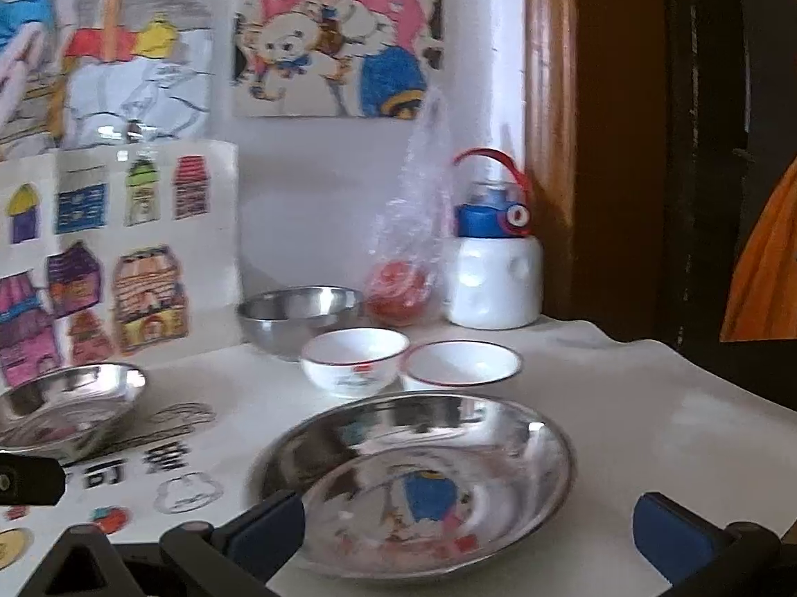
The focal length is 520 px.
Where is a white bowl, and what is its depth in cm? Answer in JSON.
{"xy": [476, 367], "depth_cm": 38.9}
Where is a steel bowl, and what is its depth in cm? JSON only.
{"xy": [64, 414], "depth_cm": 32.6}
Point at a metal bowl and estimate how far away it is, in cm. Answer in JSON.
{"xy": [411, 485], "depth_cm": 28.0}
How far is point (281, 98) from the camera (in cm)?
45.6
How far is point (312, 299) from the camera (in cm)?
50.7
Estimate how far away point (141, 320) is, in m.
0.432
